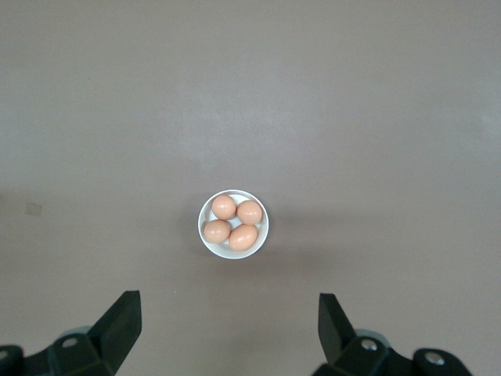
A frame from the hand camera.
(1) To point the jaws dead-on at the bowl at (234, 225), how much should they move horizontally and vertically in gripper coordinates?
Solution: 1.8 cm left, 4.8 cm down.
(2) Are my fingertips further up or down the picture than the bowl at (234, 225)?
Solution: Down.
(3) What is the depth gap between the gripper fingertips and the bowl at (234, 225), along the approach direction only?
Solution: 37.4 cm forward.
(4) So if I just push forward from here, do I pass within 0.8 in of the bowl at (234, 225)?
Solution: No.
